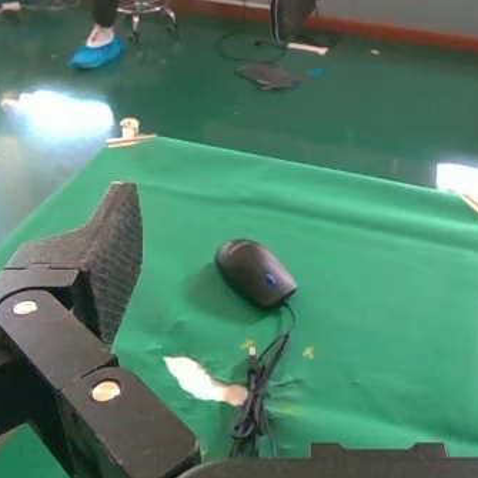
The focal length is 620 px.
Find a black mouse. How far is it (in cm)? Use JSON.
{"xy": [254, 273], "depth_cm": 67.7}
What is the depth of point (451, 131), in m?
2.490
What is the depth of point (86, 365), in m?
0.092
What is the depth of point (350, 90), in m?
2.768
